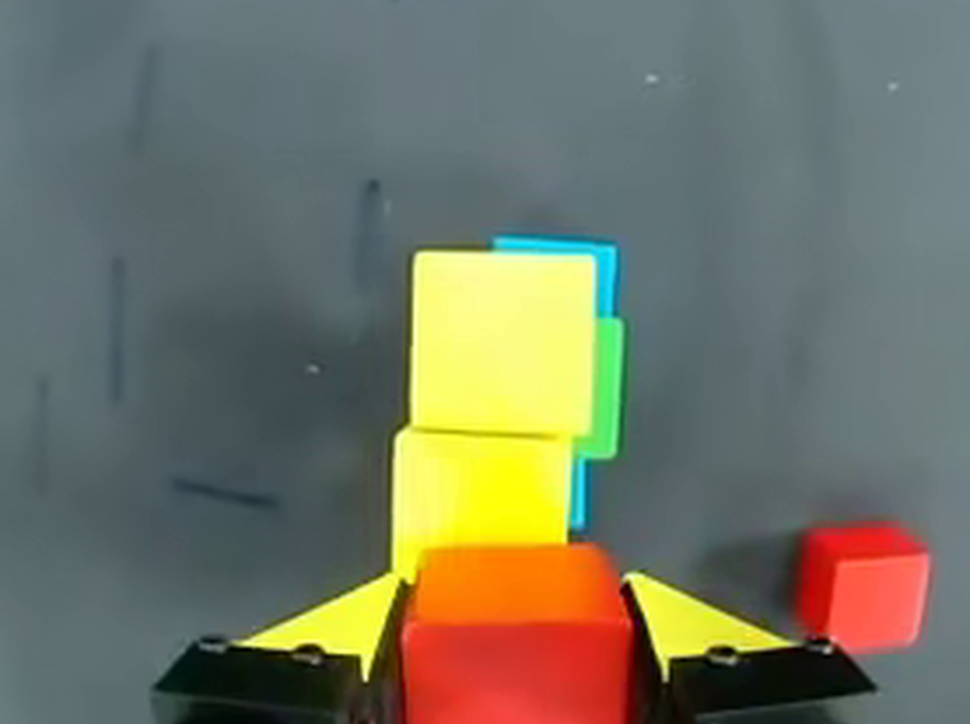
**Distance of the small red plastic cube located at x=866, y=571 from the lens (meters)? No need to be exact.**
0.18 meters

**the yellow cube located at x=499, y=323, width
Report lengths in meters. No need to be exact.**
0.03 meters

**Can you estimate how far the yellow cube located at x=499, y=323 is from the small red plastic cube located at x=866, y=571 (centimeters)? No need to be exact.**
13 centimeters

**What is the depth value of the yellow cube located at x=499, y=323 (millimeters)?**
124 millimeters

